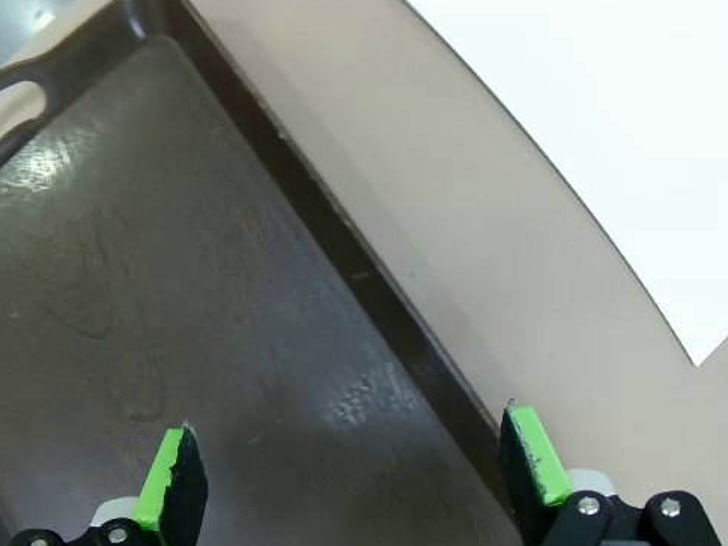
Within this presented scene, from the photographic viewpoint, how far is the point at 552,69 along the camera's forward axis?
0.843 ft

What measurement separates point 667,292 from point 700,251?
30mm

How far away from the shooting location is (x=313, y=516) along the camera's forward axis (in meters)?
0.24

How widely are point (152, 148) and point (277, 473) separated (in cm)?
17.7

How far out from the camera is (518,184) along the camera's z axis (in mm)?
251

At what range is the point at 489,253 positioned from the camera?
0.814ft

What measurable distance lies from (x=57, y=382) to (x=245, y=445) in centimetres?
11.1

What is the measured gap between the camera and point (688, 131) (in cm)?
24.7

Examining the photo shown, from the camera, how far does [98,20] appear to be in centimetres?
25.7

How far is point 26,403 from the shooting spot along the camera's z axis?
254 millimetres

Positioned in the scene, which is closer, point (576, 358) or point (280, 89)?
point (576, 358)

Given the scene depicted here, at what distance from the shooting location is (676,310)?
237mm

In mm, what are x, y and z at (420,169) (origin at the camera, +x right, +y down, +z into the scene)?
(27, -50, 255)

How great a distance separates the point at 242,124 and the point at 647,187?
0.675 ft

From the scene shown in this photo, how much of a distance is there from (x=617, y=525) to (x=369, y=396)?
0.16 meters

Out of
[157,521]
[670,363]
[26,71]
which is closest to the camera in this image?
[157,521]

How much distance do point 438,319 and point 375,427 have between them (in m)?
0.06

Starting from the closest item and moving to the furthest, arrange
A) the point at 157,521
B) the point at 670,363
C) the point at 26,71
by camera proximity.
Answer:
1. the point at 157,521
2. the point at 670,363
3. the point at 26,71

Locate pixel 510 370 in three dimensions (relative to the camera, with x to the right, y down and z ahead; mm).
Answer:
(68, 45, 240)

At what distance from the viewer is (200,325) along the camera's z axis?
0.826 feet

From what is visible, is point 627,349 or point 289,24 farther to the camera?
point 289,24

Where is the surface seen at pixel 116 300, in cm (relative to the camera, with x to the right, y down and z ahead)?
(-12.6, 1.4, 25.7)

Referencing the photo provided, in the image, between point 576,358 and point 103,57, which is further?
point 103,57
